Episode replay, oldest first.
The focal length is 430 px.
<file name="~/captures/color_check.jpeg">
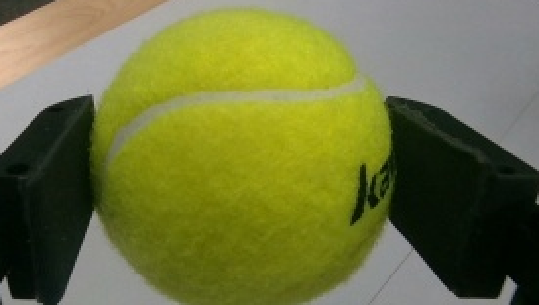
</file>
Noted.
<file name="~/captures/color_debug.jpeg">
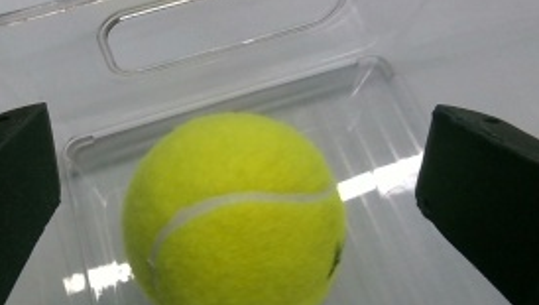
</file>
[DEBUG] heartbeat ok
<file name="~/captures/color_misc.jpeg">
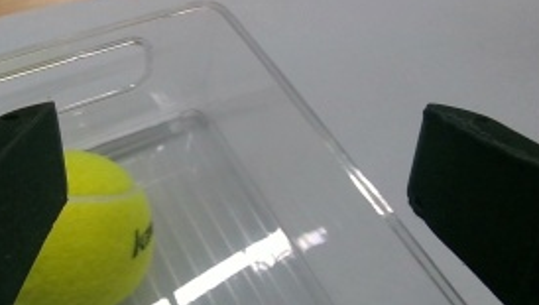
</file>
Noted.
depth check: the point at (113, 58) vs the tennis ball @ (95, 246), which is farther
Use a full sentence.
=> Comparing how far the point at (113, 58) and the tennis ball @ (95, 246) are from the camera, the farther is the point at (113, 58).
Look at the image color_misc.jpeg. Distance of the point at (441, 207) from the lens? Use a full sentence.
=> From where the picture was taken, the point at (441, 207) is about 0.095 m away.
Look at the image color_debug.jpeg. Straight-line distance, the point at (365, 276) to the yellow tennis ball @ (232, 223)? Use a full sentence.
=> The real-world distance between the point at (365, 276) and the yellow tennis ball @ (232, 223) is approximately 0.080 m.
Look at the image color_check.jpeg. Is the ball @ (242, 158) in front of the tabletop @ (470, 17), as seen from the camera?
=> yes
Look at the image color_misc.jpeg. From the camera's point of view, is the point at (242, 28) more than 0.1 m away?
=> yes
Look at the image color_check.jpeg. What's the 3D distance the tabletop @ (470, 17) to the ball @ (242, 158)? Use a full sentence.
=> The Euclidean distance from the tabletop @ (470, 17) to the ball @ (242, 158) measures 0.464 m.
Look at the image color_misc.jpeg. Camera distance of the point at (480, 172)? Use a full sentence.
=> Along the camera's viewing axis, the point at (480, 172) is 0.086 m out.
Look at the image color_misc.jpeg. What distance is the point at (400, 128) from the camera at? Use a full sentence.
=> Measured from the camera, the point at (400, 128) is 0.280 m away.
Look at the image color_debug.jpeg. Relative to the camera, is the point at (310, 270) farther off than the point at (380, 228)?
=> no
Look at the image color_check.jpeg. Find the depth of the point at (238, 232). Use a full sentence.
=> The point at (238, 232) has a depth from the camera of 0.062 m.
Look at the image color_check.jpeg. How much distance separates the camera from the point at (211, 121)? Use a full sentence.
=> The point at (211, 121) appears at a camera distance of 0.060 m.
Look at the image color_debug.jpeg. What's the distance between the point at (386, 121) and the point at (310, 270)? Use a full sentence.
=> The Euclidean distance from the point at (386, 121) to the point at (310, 270) measures 0.099 m.
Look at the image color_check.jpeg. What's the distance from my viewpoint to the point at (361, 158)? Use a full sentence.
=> The estimated depth of the point at (361, 158) from the camera is 0.067 m.
